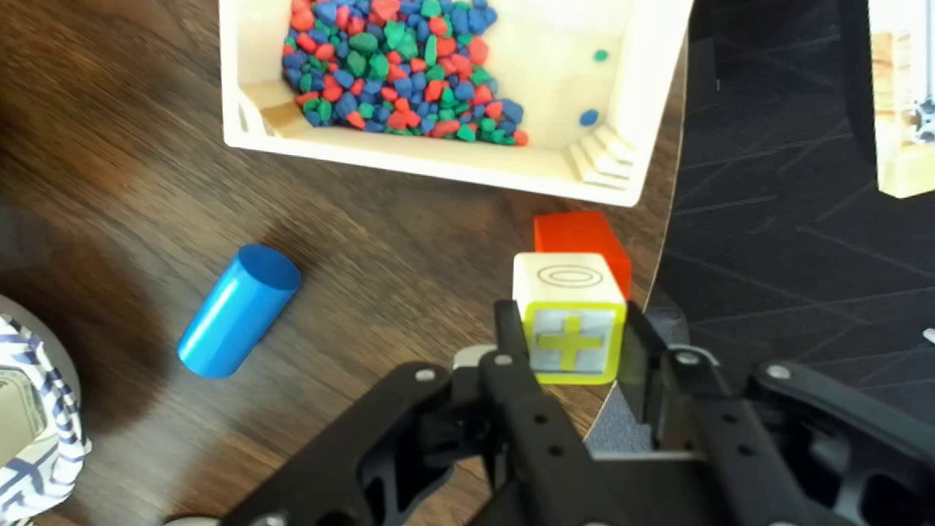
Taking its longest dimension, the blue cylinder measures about 66 millimetres.
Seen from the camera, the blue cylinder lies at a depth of 225 millimetres.
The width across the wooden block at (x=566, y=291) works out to 29 millimetres.
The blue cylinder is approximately 28 millimetres in width.
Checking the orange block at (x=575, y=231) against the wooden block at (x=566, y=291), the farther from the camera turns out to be the orange block.
